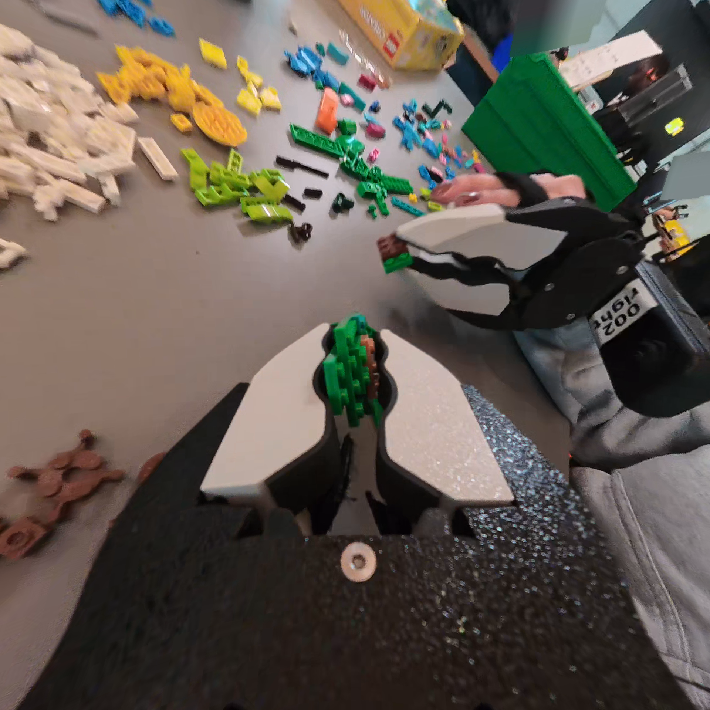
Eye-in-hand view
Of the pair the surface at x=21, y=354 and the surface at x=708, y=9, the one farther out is the surface at x=708, y=9.
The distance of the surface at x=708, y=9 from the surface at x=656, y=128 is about 105.0 cm.
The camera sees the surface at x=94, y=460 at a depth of 10.0 cm.
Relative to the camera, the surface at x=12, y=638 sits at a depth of 8.1 cm.
